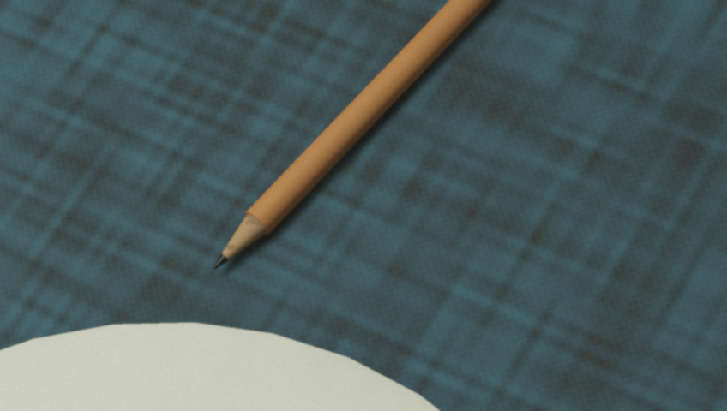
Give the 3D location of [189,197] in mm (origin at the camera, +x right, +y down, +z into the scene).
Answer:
(-49, -2, 655)

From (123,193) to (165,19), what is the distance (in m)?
0.060

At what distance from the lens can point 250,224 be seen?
638 mm

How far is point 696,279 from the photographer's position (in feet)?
2.019

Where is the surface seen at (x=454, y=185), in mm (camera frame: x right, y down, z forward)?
(25, -6, 643)

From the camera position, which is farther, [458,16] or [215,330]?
[458,16]

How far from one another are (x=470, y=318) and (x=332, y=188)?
5.8 centimetres

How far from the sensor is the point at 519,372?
24.03 inches

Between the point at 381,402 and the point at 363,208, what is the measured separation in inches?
2.68

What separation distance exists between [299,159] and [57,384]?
9.2 centimetres

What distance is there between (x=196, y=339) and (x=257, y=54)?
10.1 centimetres

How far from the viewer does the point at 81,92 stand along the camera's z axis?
680 millimetres

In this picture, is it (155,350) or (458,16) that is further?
(458,16)

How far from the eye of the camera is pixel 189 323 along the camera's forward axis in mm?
618

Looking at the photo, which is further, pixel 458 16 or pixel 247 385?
pixel 458 16

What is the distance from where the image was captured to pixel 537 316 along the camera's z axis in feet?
2.027

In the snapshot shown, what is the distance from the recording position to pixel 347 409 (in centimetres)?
59.9

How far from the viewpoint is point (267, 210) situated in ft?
2.096

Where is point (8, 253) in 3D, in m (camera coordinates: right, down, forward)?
(-0.099, 0.013, 0.656)

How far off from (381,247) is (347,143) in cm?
3.2

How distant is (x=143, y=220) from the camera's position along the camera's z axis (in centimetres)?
65.4
